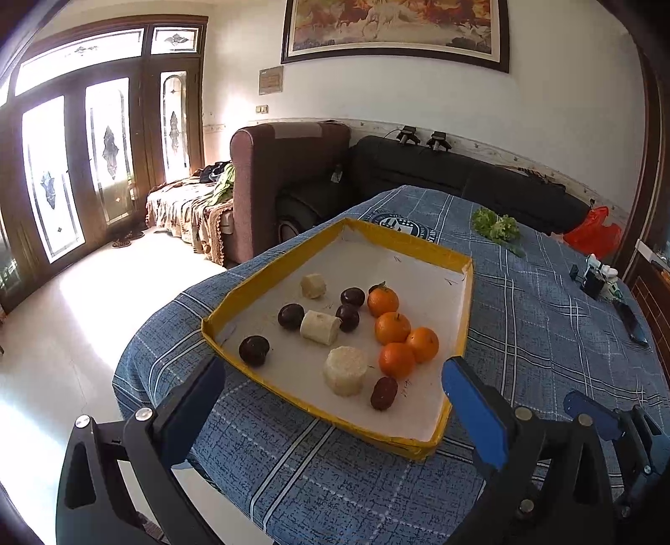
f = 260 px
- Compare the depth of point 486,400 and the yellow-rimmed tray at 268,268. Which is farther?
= yellow-rimmed tray at 268,268
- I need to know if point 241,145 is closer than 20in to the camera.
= No.
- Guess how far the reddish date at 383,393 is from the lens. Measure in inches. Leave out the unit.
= 7.8
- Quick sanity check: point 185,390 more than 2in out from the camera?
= Yes.
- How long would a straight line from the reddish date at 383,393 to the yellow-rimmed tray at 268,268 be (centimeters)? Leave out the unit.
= 18.7
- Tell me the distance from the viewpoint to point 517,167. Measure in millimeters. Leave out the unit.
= 1273
